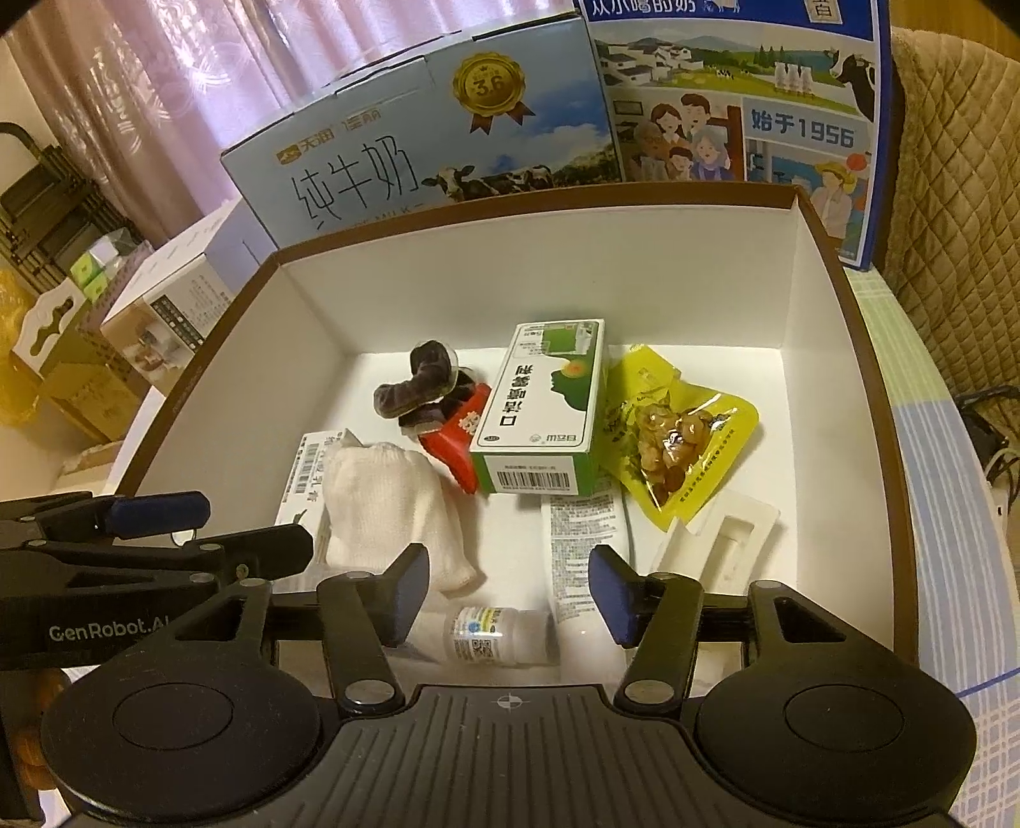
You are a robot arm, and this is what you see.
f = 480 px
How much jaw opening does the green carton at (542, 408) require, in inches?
~2.3 inches

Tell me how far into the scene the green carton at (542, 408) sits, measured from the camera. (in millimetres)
~231 millimetres

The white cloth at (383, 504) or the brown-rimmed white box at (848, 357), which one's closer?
the brown-rimmed white box

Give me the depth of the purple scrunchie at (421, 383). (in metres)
~0.284 metres

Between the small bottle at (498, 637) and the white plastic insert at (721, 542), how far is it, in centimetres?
~10.9 centimetres

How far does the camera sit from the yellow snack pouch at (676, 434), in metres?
~0.235 metres

